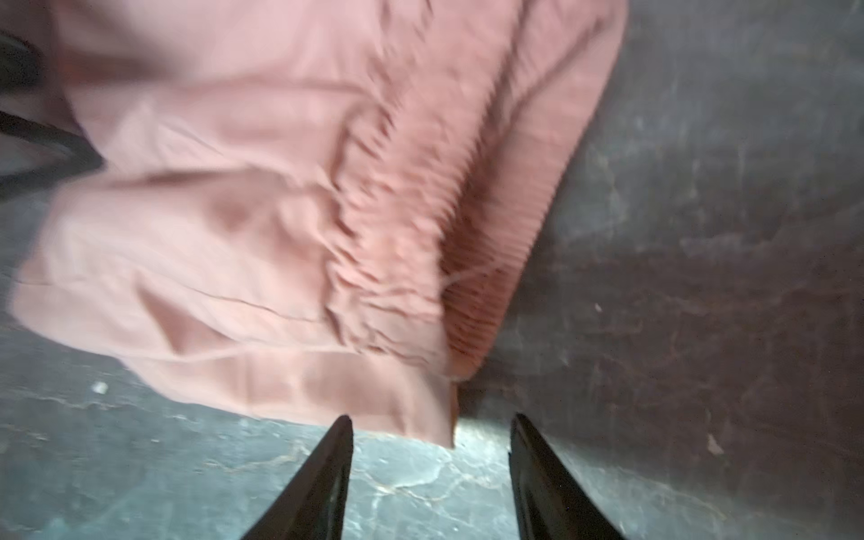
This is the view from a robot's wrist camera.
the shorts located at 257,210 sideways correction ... Left 5.6 centimetres.
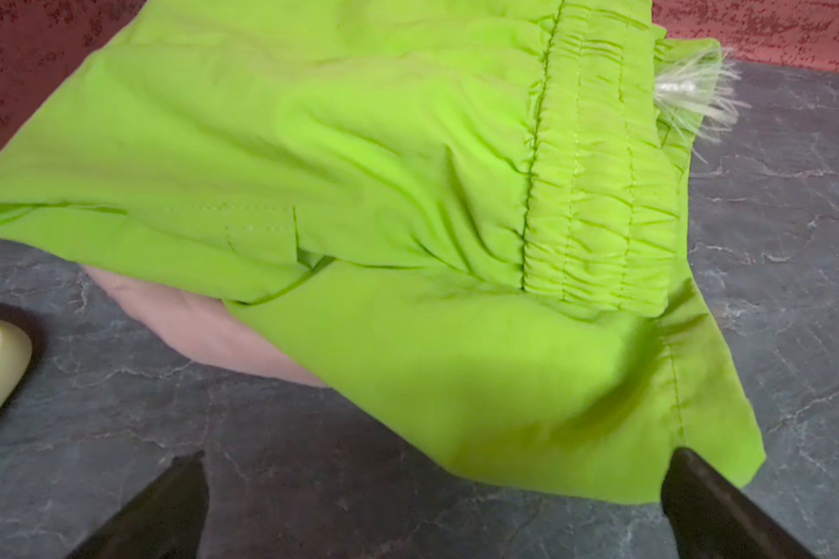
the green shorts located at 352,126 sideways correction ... Left 2.6 centimetres.
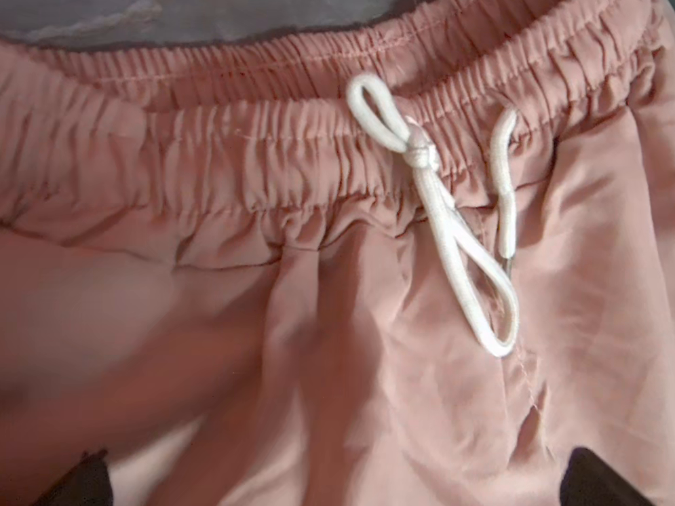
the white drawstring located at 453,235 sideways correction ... Right 3.6 centimetres.
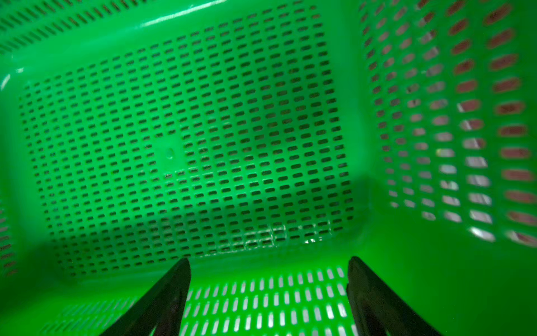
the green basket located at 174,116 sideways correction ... Left 8.8 centimetres.
